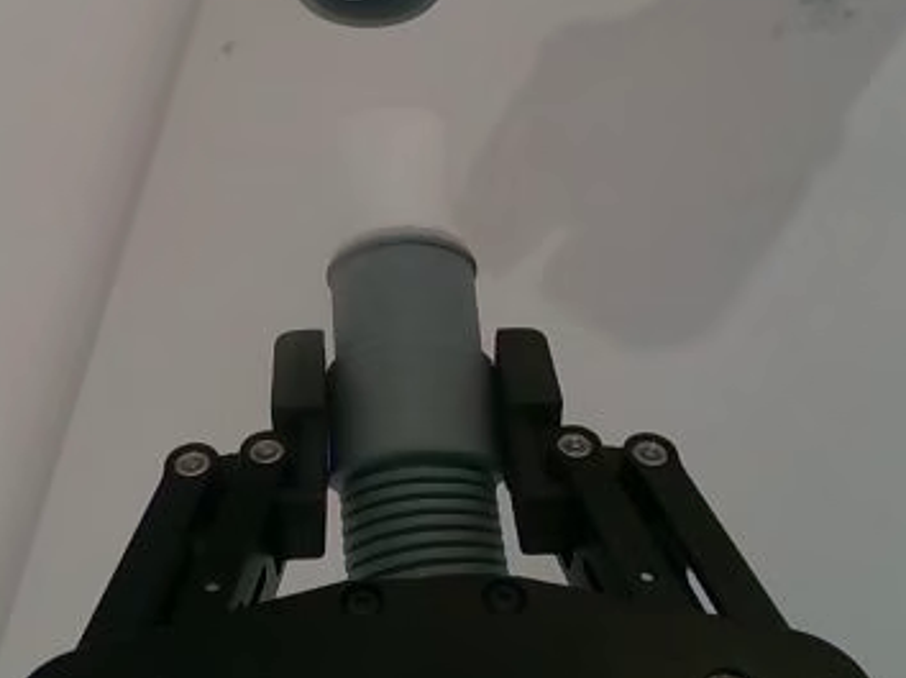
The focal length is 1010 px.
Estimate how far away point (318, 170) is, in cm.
40.4
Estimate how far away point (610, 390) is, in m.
0.268
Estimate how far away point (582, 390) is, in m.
0.273
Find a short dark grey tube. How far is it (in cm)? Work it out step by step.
Pixel: (405, 336)
Endpoints: (330, 412), (490, 398)
Size in the image = sqrt((490 - 330)**2 + (412 - 398)**2) = 161 px
Real size ~ 2.5 cm
Distance from the camera = focal length * real size / size in the image = 1010 * 2.5 / 161 = 15.7 cm
